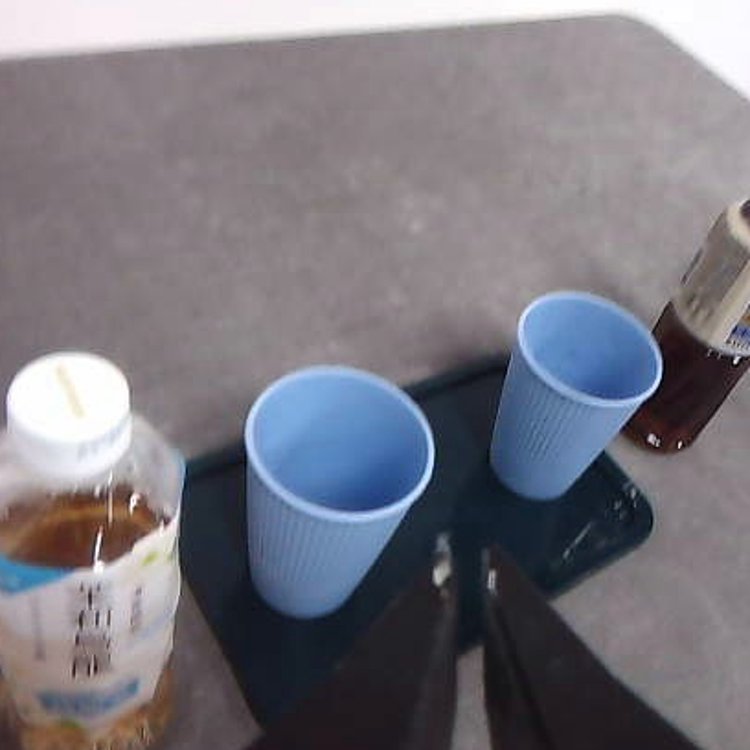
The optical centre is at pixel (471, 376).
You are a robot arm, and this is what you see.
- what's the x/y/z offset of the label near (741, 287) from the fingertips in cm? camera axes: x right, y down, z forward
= (15.3, -8.0, 35.3)
